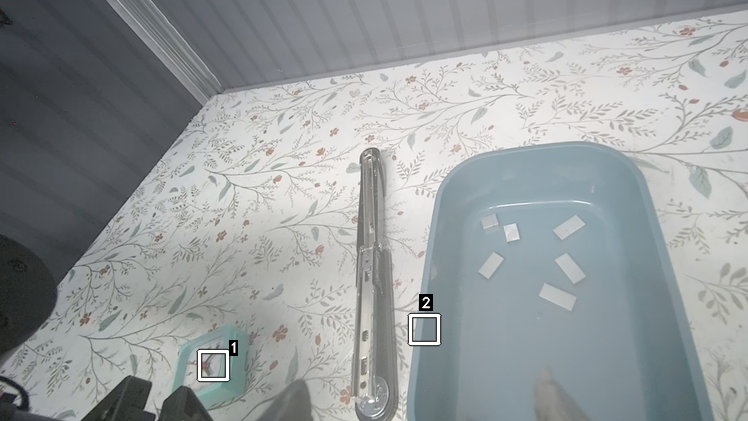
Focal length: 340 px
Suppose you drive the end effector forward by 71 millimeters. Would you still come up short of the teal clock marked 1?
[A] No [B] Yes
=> [B] Yes
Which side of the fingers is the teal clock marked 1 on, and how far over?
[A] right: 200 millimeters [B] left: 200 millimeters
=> [B] left: 200 millimeters
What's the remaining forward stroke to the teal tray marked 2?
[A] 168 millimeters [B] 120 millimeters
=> [B] 120 millimeters
